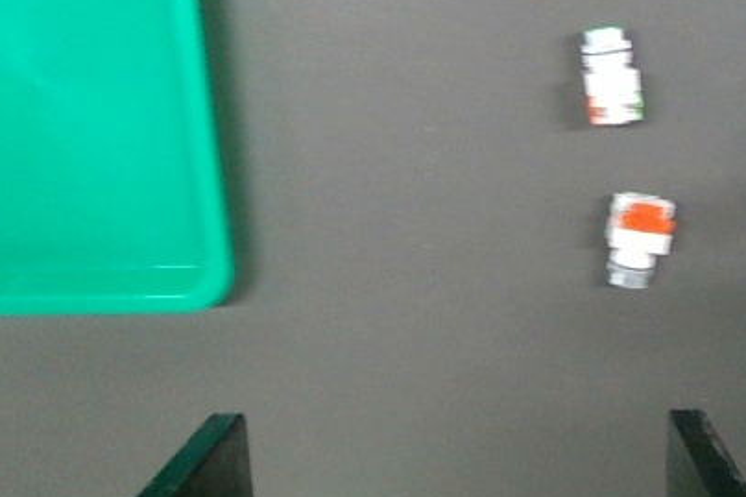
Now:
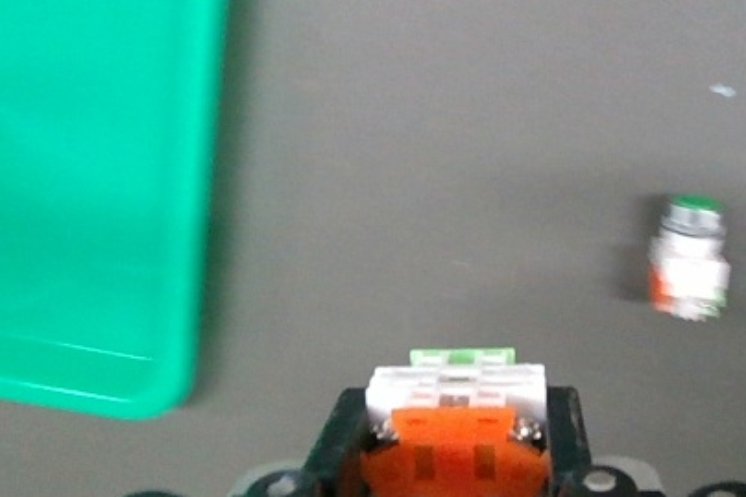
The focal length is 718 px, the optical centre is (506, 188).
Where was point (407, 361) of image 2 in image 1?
[405, 223]
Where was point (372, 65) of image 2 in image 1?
out of view
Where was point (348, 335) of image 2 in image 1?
[352, 210]
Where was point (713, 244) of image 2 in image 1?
[625, 56]
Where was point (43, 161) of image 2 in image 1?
[82, 116]
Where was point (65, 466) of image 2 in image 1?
[152, 375]
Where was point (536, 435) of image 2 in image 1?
moved
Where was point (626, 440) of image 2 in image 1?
[604, 255]
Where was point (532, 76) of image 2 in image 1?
out of view
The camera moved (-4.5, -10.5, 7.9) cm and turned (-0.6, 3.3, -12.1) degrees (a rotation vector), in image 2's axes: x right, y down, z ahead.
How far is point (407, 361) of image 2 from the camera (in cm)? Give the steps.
Match in image 1: (405, 223)
Lens distortion: small
Corrected for the turn = (405, 223) rotated by (0.6, -3.3, 12.1) degrees = (358, 189)
Disparity in y = 189 - 361 = -172 px
Pixels from centre = 189 - 188 = 1 px
Depth = (focal length * move down - pixels from centre * move ahead) / disparity = (718 * (-10.5) - 1 * 7.9) / (-172) = (-7539 - 7.9) / (-172) = -7546.9 / (-172) = 43.9 cm
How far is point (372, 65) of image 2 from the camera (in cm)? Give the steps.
Match in image 1: out of view, so can't triangulate
Estimated depth ~ 38.8 cm
